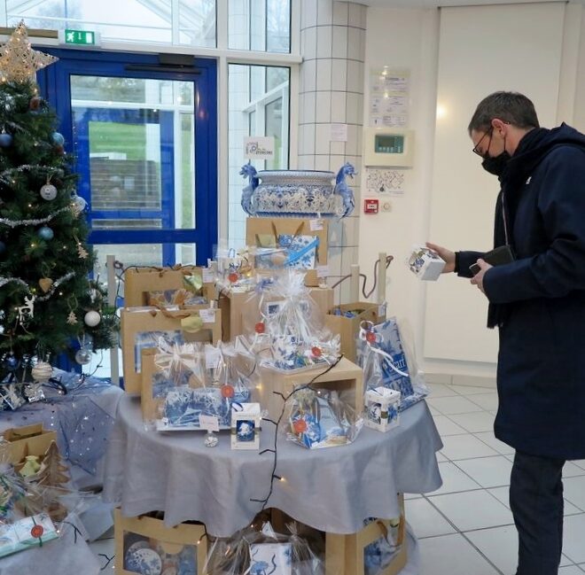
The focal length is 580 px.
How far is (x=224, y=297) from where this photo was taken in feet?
6.71

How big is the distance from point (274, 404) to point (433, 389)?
263cm

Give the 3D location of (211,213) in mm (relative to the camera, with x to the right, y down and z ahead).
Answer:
(-573, -520, 4082)

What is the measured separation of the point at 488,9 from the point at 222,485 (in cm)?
347

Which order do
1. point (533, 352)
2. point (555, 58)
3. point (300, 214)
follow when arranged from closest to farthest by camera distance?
point (533, 352) → point (300, 214) → point (555, 58)

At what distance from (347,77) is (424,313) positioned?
168cm

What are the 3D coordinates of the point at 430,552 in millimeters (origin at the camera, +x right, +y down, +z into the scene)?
(524, 1007, 2195)

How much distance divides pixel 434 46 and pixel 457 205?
1059 mm

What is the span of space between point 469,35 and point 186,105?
192 cm

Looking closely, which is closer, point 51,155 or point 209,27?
point 51,155

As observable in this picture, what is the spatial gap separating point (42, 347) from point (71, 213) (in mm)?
556

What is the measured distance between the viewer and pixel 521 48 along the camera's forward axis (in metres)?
3.67

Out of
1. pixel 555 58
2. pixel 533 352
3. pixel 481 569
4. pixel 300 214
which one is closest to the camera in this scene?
pixel 533 352

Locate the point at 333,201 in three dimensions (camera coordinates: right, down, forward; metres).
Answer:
(0.21, -0.43, 2.88)

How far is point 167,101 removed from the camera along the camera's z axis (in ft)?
12.9

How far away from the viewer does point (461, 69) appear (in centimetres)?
375

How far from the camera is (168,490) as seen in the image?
152 centimetres

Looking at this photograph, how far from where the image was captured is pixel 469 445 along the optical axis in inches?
124

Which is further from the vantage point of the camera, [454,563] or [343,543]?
[454,563]

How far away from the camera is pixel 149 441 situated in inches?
62.0

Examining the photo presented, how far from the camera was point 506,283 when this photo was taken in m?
1.61

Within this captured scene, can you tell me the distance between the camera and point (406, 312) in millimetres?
4133

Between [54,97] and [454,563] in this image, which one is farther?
[54,97]
